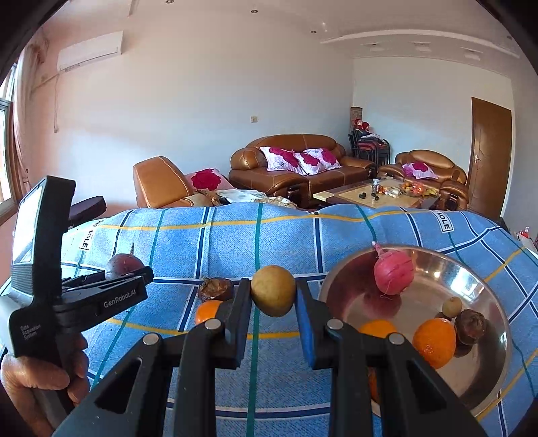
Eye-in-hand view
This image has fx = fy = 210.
### How much distance separates the camera from the dark wrinkled fruit at (215,288)? Reply in plain English.
The depth at the dark wrinkled fruit at (215,288) is 21.3 cm.

### Can I get the width of the yellow-green fruit at (273,284)? Reply in plain English.
The yellow-green fruit at (273,284) is approximately 2.4 cm in width.

### The yellow-green fruit at (273,284) — depth? Reply in plain English.
In this image, the depth of the yellow-green fruit at (273,284) is roughly 10.6 cm.

### Checking: how far is the yellow-green fruit at (273,284) from the steel bowl at (363,298)? Reply in plain English.
The yellow-green fruit at (273,284) and the steel bowl at (363,298) sit about 15.3 cm from each other.

### Need the farther of the steel bowl and the orange at (206,311) from the camera. Reply in plain English.
Comparing the orange at (206,311) and the steel bowl, the more distant object is the steel bowl.

### I want to know how far the orange at (206,311) is from the dark wrinkled fruit at (215,288). Reply in plain English.
As the crow flies, the orange at (206,311) to the dark wrinkled fruit at (215,288) is 4.1 cm.

